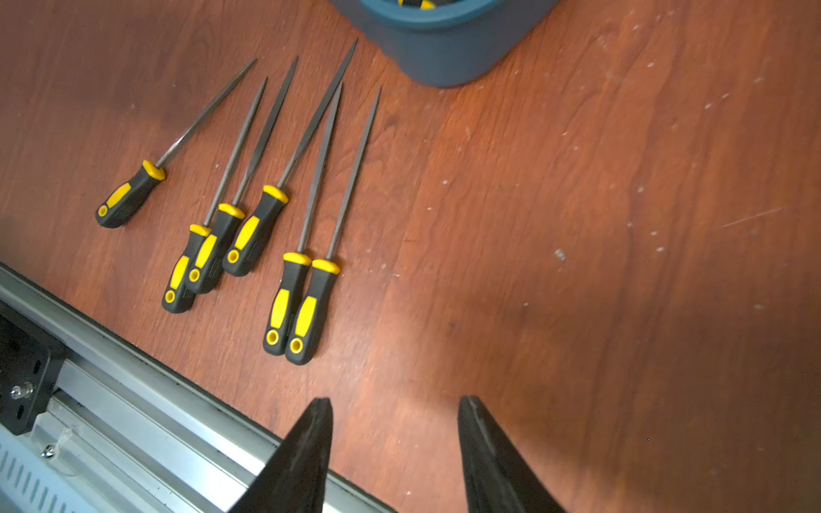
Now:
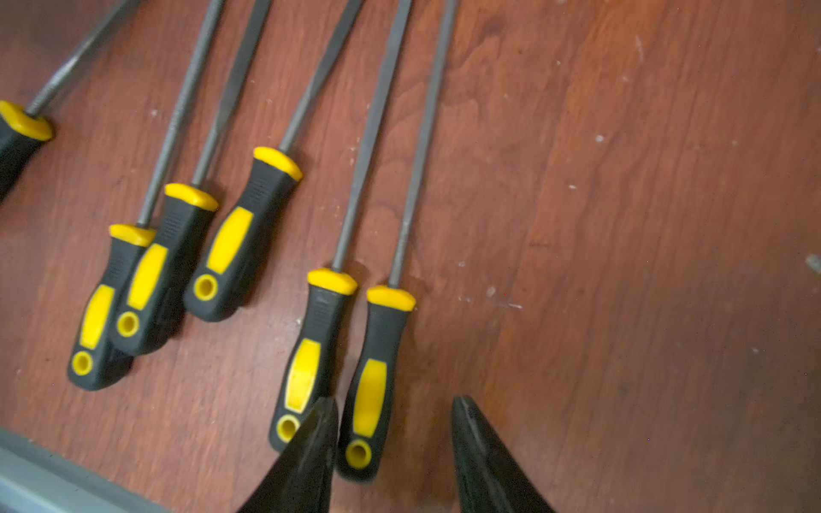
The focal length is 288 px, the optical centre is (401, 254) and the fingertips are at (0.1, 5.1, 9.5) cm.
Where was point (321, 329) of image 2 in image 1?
[290, 283]
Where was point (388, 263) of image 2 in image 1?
[328, 248]
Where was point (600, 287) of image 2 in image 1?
[442, 265]
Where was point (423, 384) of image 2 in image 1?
[344, 318]
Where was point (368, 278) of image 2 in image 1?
[317, 257]
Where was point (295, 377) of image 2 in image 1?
[276, 309]
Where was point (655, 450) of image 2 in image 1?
[469, 362]
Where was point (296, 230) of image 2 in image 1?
[283, 230]
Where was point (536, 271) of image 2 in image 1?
[408, 255]
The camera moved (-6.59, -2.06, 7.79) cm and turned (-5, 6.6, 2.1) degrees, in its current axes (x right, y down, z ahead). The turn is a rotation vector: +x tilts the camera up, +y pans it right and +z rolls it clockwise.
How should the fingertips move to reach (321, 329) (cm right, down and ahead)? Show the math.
Match in image 1: (290, 283)
Lens distortion: small
With the camera's turn undone = (290, 283) rotated by (5, -6.6, -2.1) degrees = (251, 263)
Parallax in x = 251 - 321 = -70 px
Pixels from centre = 251 - 401 = -150 px
Depth = (focal length * move right - pixels from centre * move ahead) / parallax = (288 * (-6.59) - (-150) * 7.79) / (-70) = (-1897.92 - (-1168.5)) / (-70) = -729.42 / (-70) = 10.4 cm
Right of the camera ~ -2.9 cm
Down from the camera ~ 2.5 cm
From the fingertips = (right, down, depth) - fingertips = (-2.9, 2.5, 10.4) - (0.1, 5.1, 9.5) = (-3.0, -2.6, 0.9) cm
Between the fingers? no
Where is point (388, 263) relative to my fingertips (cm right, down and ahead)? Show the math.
Match in image 1: (328, 248)
Lens distortion: small
With the camera's turn undone = (328, 248) rotated by (5, -6.6, -2.1) degrees = (290, 225)
Parallax in x = 290 - 388 = -98 px
Pixels from centre = 290 - 401 = -111 px
Depth = (focal length * move right - pixels from centre * move ahead) / parallax = (288 * (-6.59) - (-111) * 7.79) / (-98) = (-1897.92 - (-864.69)) / (-98) = -1033.23 / (-98) = 10.5 cm
Right of the camera = (x - centre x) * depth / focal length = (388 - 401) * 10.5 / 288 = -0.5 cm
Down from the camera = (y - centre y) * depth / focal length = (263 - 254) * 10.5 / 288 = 0.3 cm
From the fingertips = (right, down, depth) - fingertips = (-0.5, 0.3, 10.5) - (0.1, 5.1, 9.5) = (-0.6, -4.8, 1.0) cm
Between the fingers? no
